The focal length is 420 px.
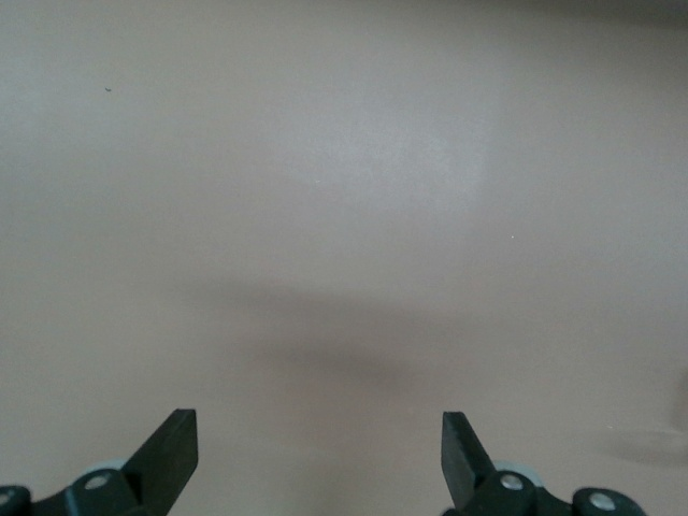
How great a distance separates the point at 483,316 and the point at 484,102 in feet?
0.939

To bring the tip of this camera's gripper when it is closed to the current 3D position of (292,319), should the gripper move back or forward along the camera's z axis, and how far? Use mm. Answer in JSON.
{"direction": "forward", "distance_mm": 425}

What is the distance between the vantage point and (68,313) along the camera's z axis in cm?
60.2

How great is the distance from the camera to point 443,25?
0.531 metres

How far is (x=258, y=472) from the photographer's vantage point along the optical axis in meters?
0.619

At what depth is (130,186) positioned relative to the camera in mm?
575

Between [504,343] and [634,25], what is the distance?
0.440m

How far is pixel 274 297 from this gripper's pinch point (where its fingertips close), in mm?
432

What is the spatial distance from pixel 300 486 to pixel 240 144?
1.648 feet

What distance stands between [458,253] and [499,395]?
0.212 m

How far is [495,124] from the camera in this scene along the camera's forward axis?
544mm

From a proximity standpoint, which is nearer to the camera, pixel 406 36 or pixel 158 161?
pixel 406 36

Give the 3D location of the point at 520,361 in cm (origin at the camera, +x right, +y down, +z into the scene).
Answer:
(24.3, 13.9, 58.2)

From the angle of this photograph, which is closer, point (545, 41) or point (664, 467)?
point (545, 41)

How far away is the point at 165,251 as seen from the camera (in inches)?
23.01

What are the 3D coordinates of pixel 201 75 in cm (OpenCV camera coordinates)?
(-19.5, -24.9, 55.2)

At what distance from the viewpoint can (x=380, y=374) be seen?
1.945 feet

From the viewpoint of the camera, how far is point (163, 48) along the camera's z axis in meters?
0.550

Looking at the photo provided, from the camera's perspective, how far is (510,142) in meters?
0.546

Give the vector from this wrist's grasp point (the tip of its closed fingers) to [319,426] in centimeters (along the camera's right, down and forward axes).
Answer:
(-3.0, 17.6, 44.2)

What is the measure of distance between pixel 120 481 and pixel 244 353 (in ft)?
1.663

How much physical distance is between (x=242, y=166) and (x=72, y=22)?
293 mm

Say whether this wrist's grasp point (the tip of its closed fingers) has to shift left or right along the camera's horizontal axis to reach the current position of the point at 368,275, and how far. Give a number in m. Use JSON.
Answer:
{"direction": "right", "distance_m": 0.039}

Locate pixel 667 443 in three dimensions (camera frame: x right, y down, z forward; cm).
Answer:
(45.4, 25.7, 58.7)
